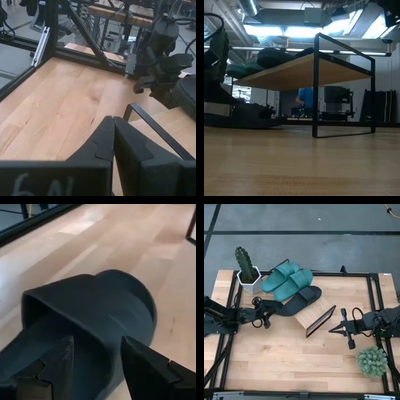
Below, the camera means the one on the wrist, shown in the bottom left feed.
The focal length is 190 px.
| jaw tip to the strap seen at x=96, y=304 distance | 4.1 centimetres. |
